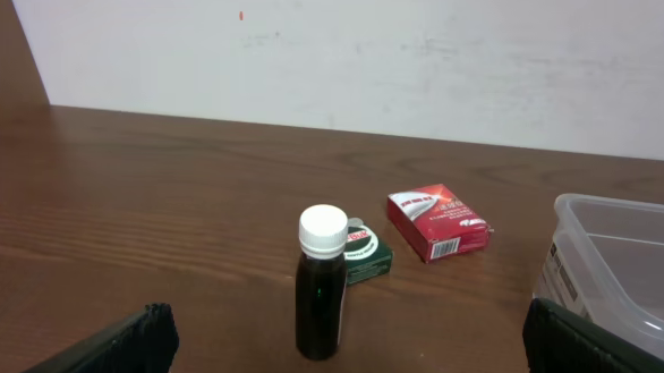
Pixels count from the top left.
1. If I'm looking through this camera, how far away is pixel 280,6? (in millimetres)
Around 524 millimetres
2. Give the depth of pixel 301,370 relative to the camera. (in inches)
Around 10.1 inches
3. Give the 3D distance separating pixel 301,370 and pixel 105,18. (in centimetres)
Around 58.5 centimetres
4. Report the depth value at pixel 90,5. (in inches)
Around 21.8 inches
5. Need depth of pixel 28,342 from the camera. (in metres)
Around 0.263 metres
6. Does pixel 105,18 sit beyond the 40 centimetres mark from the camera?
Yes
